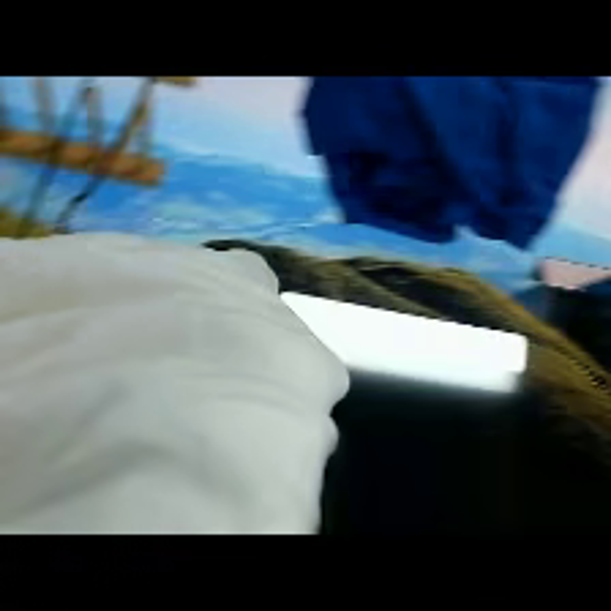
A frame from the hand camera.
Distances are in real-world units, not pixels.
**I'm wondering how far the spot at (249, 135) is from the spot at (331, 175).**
Looks like 3.2 in.

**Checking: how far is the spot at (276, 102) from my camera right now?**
Its depth is about 23.3 in.

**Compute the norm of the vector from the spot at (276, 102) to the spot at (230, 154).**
~2.7 in

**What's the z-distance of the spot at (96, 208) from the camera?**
Its depth is about 20.9 in.

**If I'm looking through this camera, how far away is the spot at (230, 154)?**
It's roughly 22.4 in from the lens.

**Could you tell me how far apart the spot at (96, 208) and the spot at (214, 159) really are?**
4.3 in

